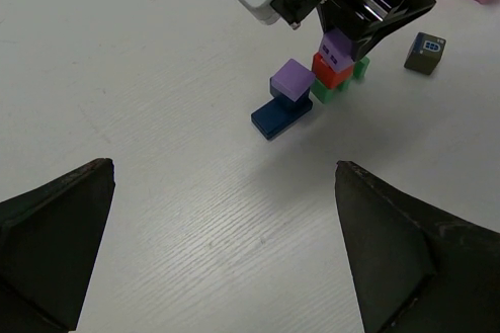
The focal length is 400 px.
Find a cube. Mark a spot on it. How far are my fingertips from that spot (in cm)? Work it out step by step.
Where the fingertips would meet: at (222, 169), depth: about 14.9 cm
Cube: at (424, 55), depth: about 40.8 cm
Ahead = object depth - fingertip depth = 40.8 - 14.9 = 25.9 cm
Right of the fingertips: about 20.0 cm
Down from the fingertips: about -8.8 cm
Total distance = sqrt(ahead^2 + right^2 + down^2) = sqrt(25.9^2 + 20.0^2 + (-8.8)^2) = 33.9 cm
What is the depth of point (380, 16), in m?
0.232
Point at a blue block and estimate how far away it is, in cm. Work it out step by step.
Position in the image: (271, 117)
Edges: (272, 99), (291, 123)
Apparent span = sqrt((291 - 272)^2 + (123 - 99)^2) = 31 px
Physical span: about 3.1 cm
Depth = focal length * physical span / apparent span = 400 * 3.1 / 31 = 40.0 cm
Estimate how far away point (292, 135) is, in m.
0.412
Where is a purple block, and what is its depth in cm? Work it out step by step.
Position in the image: (295, 79)
Edges: (280, 70), (307, 90)
Apparent span = sqrt((307 - 280)^2 + (90 - 70)^2) = 34 px
Physical span: about 3.1 cm
Depth = focal length * physical span / apparent span = 400 * 3.1 / 34 = 36.5 cm
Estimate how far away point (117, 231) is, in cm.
38.2
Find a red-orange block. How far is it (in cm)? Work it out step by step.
Position in the image: (330, 79)
Edges: (312, 66), (346, 78)
Apparent span = sqrt((346 - 312)^2 + (78 - 66)^2) = 36 px
Physical span: about 3.6 cm
Depth = focal length * physical span / apparent span = 400 * 3.6 / 36 = 40.0 cm
